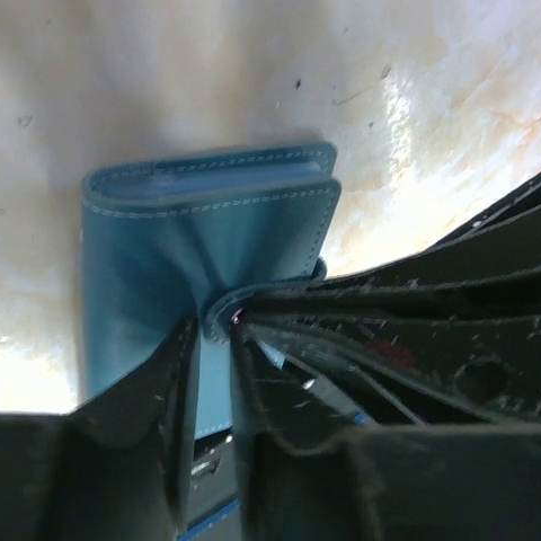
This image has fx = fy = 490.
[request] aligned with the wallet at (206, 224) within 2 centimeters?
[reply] No
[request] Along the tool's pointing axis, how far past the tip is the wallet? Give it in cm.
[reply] 0.9 centimeters
